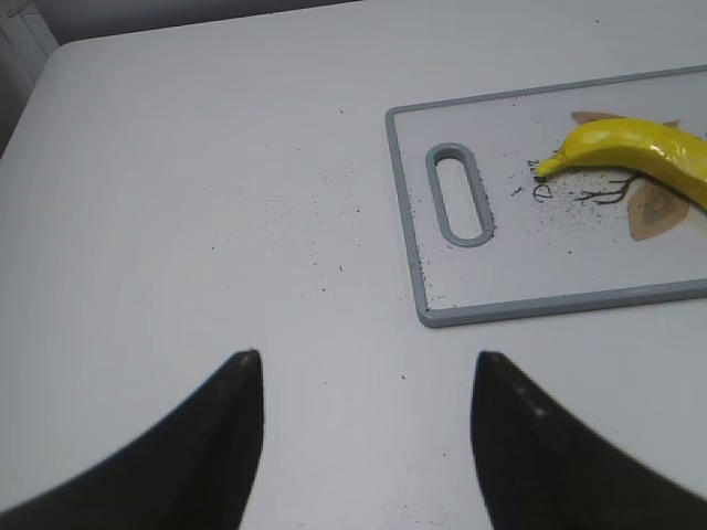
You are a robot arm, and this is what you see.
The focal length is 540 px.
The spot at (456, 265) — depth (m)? 0.391
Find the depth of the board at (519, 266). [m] 0.385
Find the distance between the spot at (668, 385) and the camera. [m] 0.330
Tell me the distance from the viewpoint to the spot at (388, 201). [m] 0.442
